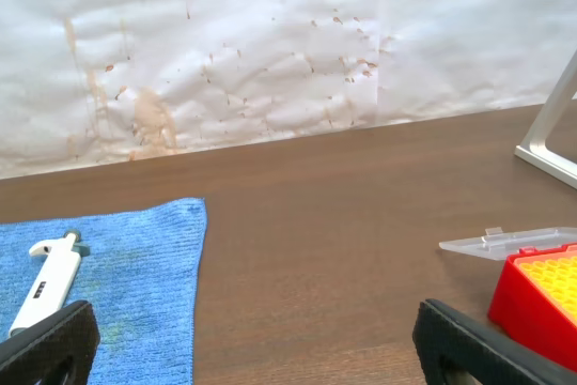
1. How far is the box at <554, 299> from my fingertips, in inches? Round it.
That's about 9 inches.
2. Lateral offset, tool tip to the cloth at <143, 266>, in inches? Round it.
About 5 inches left, I think.
3. After a 10 inches push forward along its pointing axis, is the end effector still shy of the pipette at <48, 283>? Reply YES or NO.
NO
4. Which side would I find the pipette at <48, 283> on relative to my fingers, left or right?
The answer is left.
5. How much farther forward along the gripper's pointing direction is the cloth at <143, 266> than the fingertips, in inches? Round it.
Approx. 8 inches.
